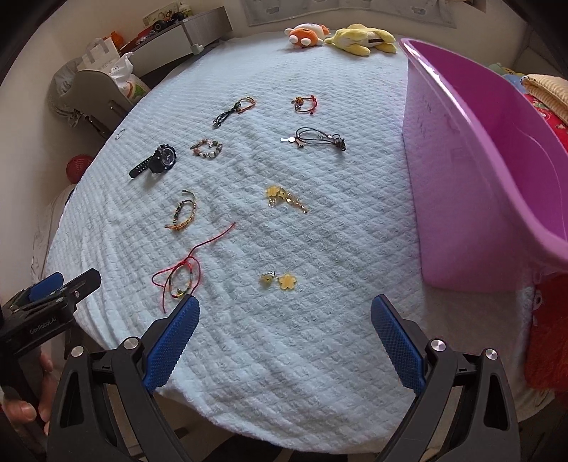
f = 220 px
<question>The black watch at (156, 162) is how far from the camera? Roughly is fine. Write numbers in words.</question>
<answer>three hundred sixty-four millimetres</answer>
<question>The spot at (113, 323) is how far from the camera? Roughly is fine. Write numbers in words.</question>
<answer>two hundred sixty-two millimetres</answer>
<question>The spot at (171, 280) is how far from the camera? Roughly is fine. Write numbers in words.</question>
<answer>two hundred eighty-three millimetres</answer>
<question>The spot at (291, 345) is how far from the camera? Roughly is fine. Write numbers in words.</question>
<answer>two hundred twenty-four millimetres</answer>
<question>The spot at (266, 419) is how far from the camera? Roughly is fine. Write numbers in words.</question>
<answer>one hundred ninety-one millimetres</answer>
